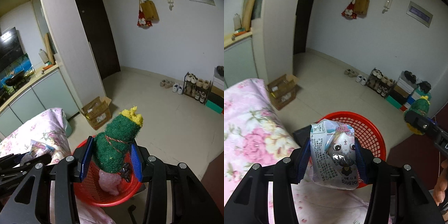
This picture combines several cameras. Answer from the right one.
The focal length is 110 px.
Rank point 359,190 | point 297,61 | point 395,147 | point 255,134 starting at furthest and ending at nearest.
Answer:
point 297,61, point 395,147, point 359,190, point 255,134

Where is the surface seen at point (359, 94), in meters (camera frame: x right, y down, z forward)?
(0.336, -0.252, 1.480)

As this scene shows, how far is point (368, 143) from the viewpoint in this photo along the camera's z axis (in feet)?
1.054

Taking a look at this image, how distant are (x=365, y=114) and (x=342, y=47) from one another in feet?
4.281

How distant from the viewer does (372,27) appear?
46.11 inches

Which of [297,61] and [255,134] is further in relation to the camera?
[297,61]

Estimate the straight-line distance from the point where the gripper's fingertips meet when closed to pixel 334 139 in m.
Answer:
0.029

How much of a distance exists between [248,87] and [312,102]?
92.9cm

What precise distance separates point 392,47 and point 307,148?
1.762m

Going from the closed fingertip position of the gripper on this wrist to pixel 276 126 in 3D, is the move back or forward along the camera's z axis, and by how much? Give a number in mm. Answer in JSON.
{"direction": "forward", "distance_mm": 83}

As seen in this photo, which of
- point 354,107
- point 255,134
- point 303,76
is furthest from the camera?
point 303,76

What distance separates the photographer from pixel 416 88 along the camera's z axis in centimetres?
122.5

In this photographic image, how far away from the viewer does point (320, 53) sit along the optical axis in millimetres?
1968

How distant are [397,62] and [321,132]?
175.6 centimetres

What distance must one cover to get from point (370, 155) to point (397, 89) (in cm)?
165.1

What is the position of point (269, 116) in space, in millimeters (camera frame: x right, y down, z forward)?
(-163, 11, 221)

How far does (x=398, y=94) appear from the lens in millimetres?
1409

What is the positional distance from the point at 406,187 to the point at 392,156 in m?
1.041

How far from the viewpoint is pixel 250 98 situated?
0.231m

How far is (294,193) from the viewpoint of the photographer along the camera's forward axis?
0.135 metres

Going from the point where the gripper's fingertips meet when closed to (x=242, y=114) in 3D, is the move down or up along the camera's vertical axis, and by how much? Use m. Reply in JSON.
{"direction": "up", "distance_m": 0.034}

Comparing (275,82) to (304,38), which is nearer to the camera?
(275,82)

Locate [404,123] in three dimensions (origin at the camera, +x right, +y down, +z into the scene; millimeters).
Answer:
(1040, 163, 1362)

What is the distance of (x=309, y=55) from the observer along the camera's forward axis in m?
1.945

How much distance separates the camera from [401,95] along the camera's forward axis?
54.99 inches

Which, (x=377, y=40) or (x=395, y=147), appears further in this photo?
(x=377, y=40)

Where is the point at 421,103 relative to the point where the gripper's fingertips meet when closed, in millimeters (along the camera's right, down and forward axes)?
(146, -53, 2)
